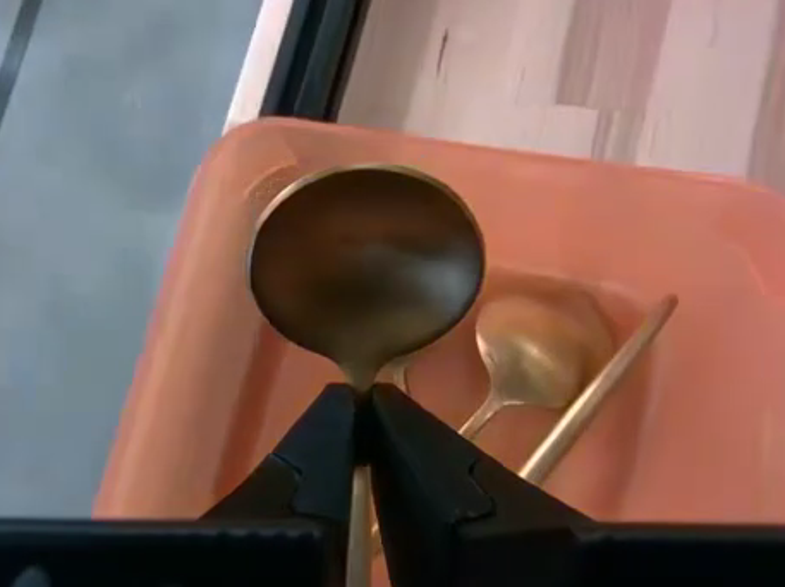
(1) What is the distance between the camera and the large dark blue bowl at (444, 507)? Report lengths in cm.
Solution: No large dark blue bowl in view, so I can't say.
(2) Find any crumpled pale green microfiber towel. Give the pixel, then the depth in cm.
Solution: I don't see any crumpled pale green microfiber towel in this image.
